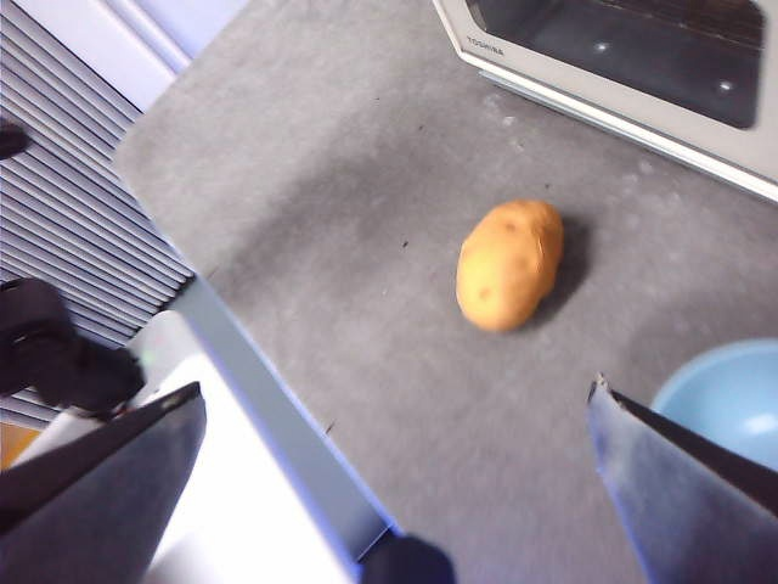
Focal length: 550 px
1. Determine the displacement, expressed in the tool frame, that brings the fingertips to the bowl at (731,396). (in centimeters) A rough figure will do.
Right 18 centimeters, down 9 centimeters and forward 14 centimeters.
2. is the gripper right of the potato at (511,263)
No.
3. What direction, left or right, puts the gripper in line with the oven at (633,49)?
Right.
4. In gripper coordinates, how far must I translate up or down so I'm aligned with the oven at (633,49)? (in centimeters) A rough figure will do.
Up 9 centimeters.
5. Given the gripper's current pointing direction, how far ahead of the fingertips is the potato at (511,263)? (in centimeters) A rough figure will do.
22 centimeters.
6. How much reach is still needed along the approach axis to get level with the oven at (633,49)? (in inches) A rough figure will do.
9 inches.
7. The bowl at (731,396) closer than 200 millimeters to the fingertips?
No.
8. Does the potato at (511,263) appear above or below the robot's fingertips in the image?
Above.
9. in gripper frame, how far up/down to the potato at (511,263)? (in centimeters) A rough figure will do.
Down 4 centimeters.
